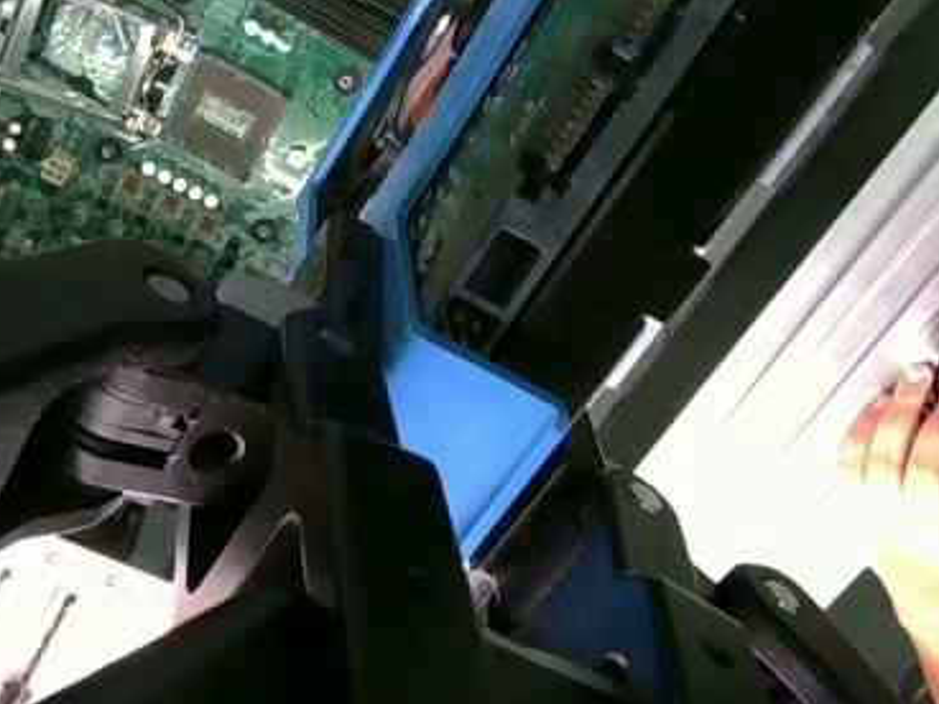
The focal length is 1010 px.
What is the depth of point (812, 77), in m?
0.117
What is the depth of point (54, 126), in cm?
42.5
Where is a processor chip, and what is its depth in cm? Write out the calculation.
Pixel: (228, 110)
Opposite edges: (182, 93), (267, 140)
Apparent size = √((267 − 182)² + (140 − 93)²) = 97 px
Real size ≈ 4.0 cm
Depth = focal length × real size ÷ apparent size = 1010 × 4.0 ÷ 97 = 41.6 cm
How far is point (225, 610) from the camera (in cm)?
8.3
